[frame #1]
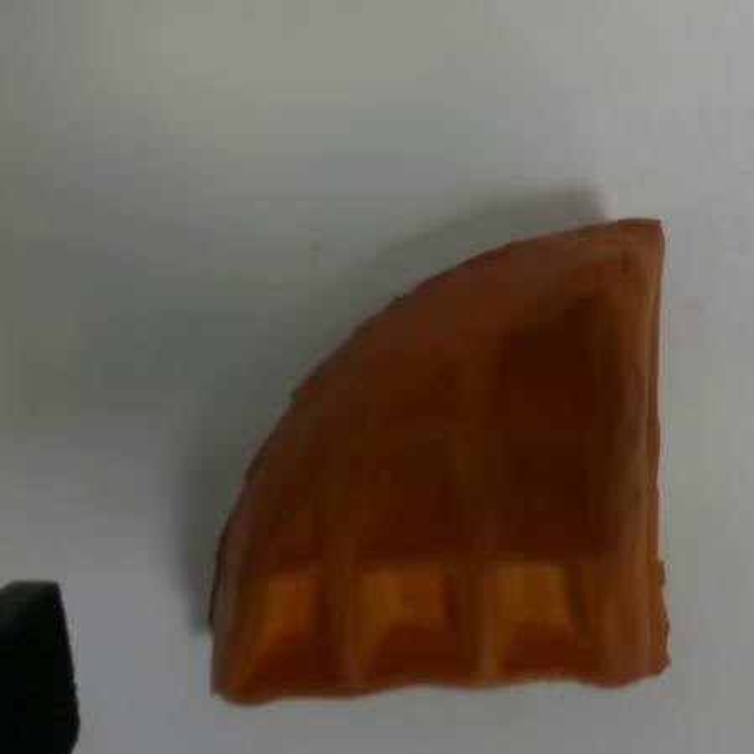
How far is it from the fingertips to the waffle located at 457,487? about 4.7 centimetres
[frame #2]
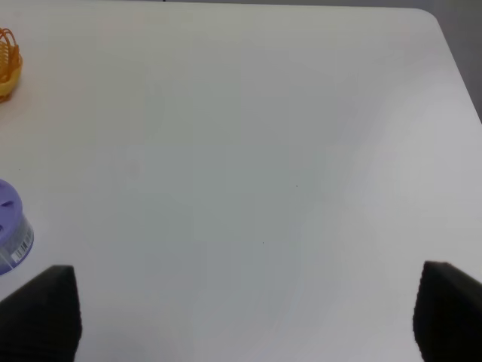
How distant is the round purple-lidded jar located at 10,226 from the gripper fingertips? about 29.6 centimetres
